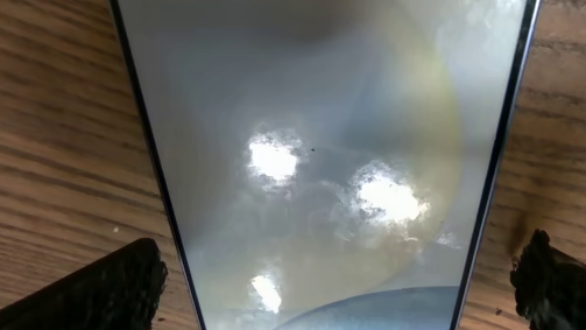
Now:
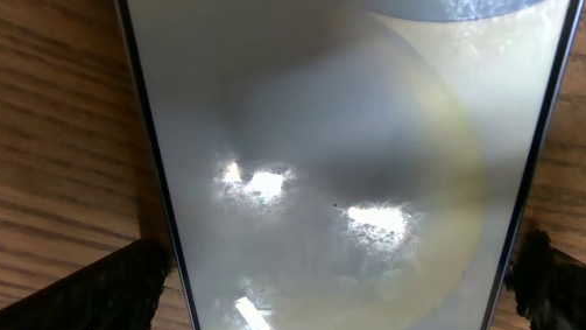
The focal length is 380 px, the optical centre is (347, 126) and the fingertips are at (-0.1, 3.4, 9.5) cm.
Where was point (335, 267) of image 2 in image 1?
[321, 218]
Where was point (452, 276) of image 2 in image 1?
[432, 227]
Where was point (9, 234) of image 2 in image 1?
[11, 179]
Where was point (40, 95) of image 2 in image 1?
[29, 39]
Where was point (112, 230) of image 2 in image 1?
[104, 176]
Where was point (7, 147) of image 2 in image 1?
[3, 92]
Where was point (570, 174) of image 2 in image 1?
[553, 125]
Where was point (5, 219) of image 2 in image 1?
[6, 165]
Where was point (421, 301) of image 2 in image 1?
[403, 252]
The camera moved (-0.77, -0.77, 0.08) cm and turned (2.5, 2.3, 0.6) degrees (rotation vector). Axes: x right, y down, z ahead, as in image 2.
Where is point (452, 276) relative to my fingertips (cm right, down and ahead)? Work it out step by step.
Same point in image 1: (432, 227)
Lens distortion: small
Corrected for the turn = (432, 227) rotated by (-2.5, -2.3, -0.6) degrees = (418, 243)
Shift in x = 418 - 452 = -34 px
Pixels from centre = 418 - 347 = 71 px
Depth = (focal length * move right - pixels from centre * move ahead) / shift = (380 * (-0.77) - 71 * 0.08) / (-34) = (-292.6 - 5.68) / (-34) = -298.28 / (-34) = 8.8 cm
Right of the camera = (x - centre x) * depth / focal length = (452 - 347) * 8.8 / 380 = 2.4 cm
Down from the camera = (y - centre y) * depth / focal length = (276 - 126) * 8.8 / 380 = 3.5 cm
Offset = (right, down, depth) - fingertips = (2.4, 3.5, 8.8) - (-0.1, 3.4, 9.5) = (2.5, 0.1, -0.7) cm
Between the fingers? maybe
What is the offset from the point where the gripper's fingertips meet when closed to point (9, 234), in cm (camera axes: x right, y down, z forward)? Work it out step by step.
Same point in image 1: (11, 179)
Lens distortion: small
Corrected for the turn = (11, 179) rotated by (-2.5, -2.3, -0.6) degrees = (-19, 202)
Shift in y = 202 - 234 = -32 px
Pixels from centre = 202 - 126 = 76 px
Depth = (focal length * move down - pixels from centre * move ahead) / shift = (380 * (-0.77) - 76 * 0.08) / (-32) = (-292.6 - 6.08) / (-32) = -298.68 / (-32) = 9.3 cm
Right of the camera = (x - centre x) * depth / focal length = (9 - 347) * 9.3 / 380 = -8.3 cm
Down from the camera = (y - centre y) * depth / focal length = (234 - 126) * 9.3 / 380 = 2.6 cm
Offset = (right, down, depth) - fingertips = (-8.3, 2.6, 9.3) - (-0.1, 3.4, 9.5) = (-8.2, -0.8, -0.2) cm
Between the fingers? no
